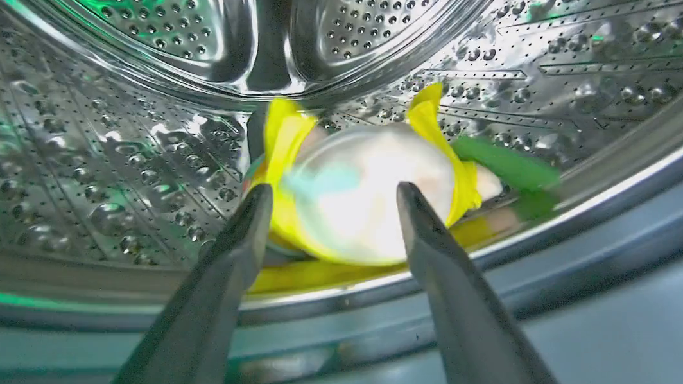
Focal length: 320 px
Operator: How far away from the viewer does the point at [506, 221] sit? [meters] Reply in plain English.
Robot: The point at [506, 221] sits 0.141m from the camera.
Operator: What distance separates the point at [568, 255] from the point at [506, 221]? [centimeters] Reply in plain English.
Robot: distance from the point at [568, 255] to the point at [506, 221] is roughly 2.7cm
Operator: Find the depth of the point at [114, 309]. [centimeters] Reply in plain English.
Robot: Relative to the camera, the point at [114, 309] sits at a depth of 10.3cm.
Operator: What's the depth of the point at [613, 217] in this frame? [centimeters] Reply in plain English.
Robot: Along the camera's viewing axis, the point at [613, 217] is 11.8cm out.
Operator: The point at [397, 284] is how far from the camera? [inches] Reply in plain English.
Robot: The point at [397, 284] is at a depth of 5.2in.
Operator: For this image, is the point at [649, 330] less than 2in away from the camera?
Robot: No
